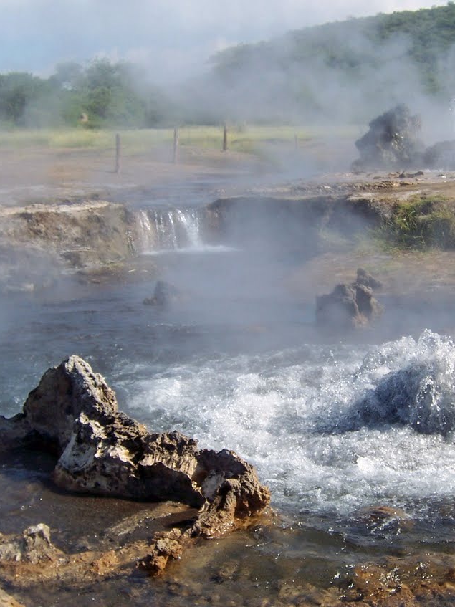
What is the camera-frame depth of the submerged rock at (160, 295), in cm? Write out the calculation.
Edge pixels: (143, 299), (176, 299)
Real size across the view ≈ 35.1 cm
Size in pixels = 176 - 143 = 33 px
Focal length ≈ 910 px
Distance from the camera = focal length * real size / size in pixels = 910 * 35.1 / 33 = 967.9 cm
